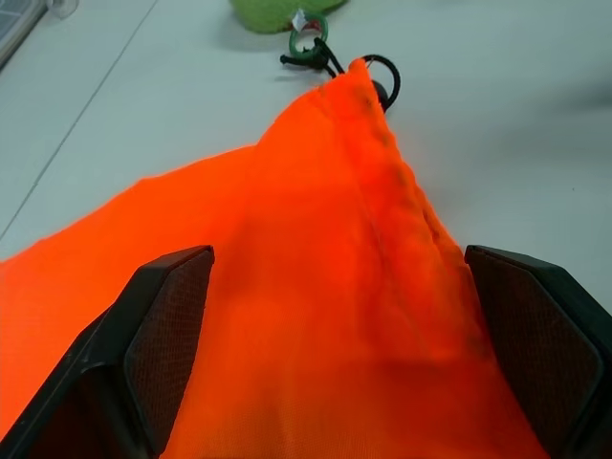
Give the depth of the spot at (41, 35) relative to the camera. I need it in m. Approx. 0.307 m.
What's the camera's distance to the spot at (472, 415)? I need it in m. Approx. 0.081 m.
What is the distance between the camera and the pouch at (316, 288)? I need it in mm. Approx. 106 mm.
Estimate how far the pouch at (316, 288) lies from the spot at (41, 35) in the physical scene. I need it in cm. Approx. 34.4 cm.
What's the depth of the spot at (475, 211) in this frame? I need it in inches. Approx. 4.4 in.
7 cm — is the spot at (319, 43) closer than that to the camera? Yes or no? No.
